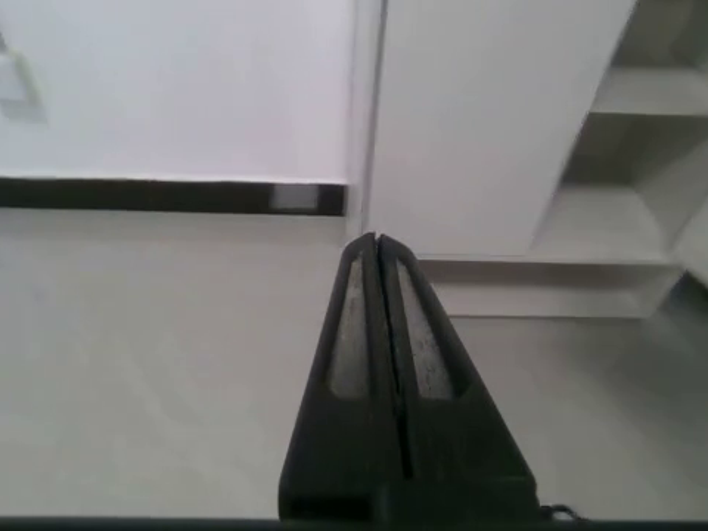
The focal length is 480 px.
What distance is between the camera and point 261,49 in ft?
2.163

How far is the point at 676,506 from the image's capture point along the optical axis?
547 millimetres

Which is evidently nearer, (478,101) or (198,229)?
(478,101)

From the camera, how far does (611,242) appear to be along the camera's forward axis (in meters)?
0.663

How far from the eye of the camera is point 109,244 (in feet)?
2.474

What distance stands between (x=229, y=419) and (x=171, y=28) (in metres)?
0.515

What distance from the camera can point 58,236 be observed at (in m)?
0.756

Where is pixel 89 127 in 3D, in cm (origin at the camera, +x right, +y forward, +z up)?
(-40.3, 71.4, 20.9)

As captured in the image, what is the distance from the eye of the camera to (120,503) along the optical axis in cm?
49.1

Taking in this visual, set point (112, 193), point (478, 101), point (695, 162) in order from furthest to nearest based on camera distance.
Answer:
point (112, 193) > point (695, 162) > point (478, 101)

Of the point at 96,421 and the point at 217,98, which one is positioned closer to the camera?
the point at 96,421

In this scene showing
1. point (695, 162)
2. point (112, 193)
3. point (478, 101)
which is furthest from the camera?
point (112, 193)

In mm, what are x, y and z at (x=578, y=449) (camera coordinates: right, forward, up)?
(271, 588, -223)

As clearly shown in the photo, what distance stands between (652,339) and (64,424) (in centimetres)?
79.6

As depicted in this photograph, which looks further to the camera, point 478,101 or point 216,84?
point 216,84

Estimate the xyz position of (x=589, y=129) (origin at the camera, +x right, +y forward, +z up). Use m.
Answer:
(0.362, 0.757, 0.211)

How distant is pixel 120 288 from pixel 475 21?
0.581 metres

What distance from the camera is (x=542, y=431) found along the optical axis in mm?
599

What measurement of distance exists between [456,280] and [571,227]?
0.567ft

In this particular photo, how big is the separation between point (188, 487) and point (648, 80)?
0.724 metres

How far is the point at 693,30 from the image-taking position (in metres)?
0.624

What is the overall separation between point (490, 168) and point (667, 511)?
0.432 meters

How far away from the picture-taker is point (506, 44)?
0.445 meters
